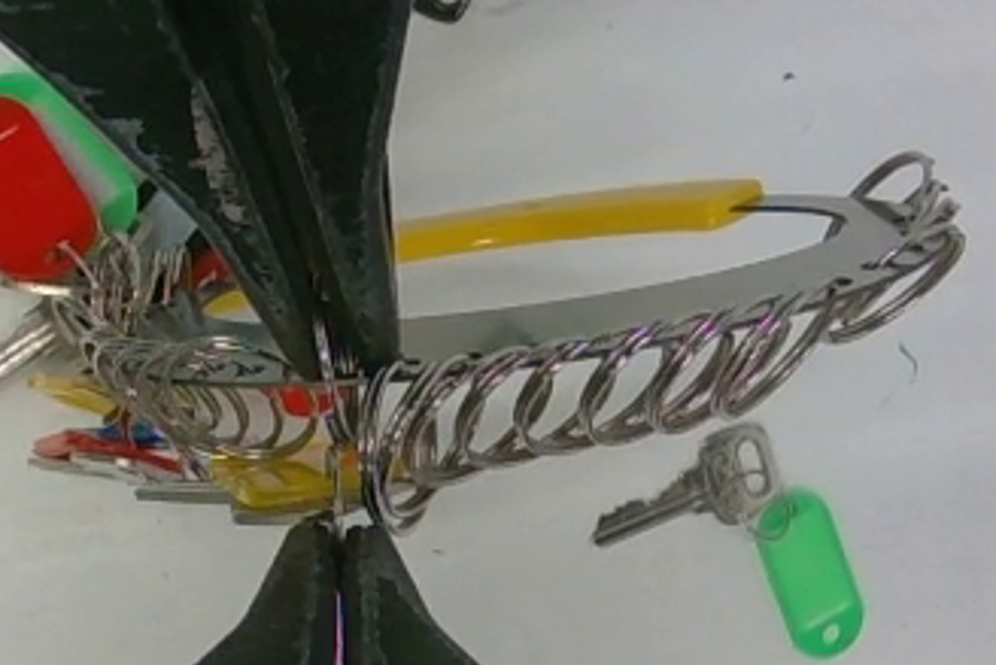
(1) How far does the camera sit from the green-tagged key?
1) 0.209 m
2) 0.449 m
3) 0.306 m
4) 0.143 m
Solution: 3)
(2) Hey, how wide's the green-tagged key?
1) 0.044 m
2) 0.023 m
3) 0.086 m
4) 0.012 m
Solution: 2)
